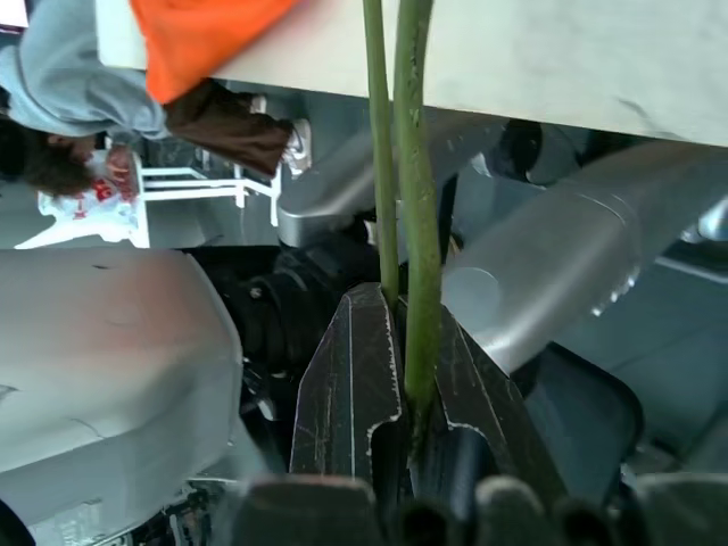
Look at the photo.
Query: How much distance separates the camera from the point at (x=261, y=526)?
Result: 4.5 cm.
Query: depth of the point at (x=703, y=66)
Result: 11.4 cm.
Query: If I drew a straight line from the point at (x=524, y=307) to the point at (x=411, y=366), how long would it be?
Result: 30.8 cm.
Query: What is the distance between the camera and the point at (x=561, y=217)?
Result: 37.6 cm.
